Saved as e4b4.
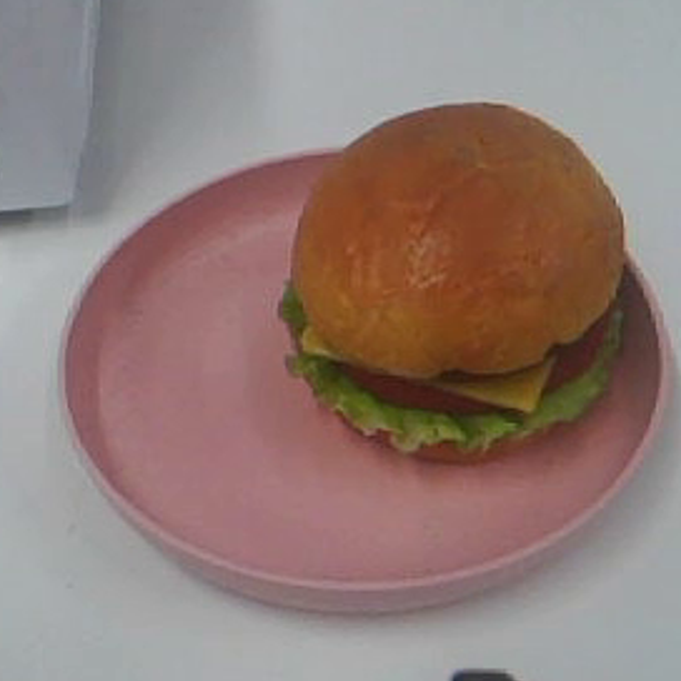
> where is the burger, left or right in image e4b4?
right
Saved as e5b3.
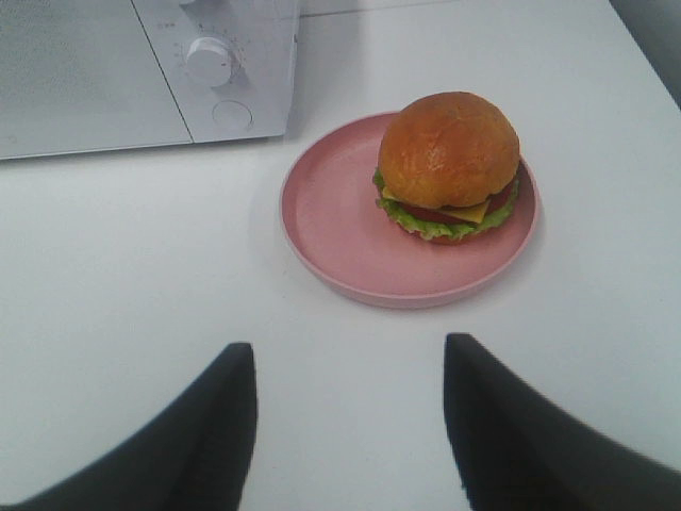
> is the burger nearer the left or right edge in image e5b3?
right
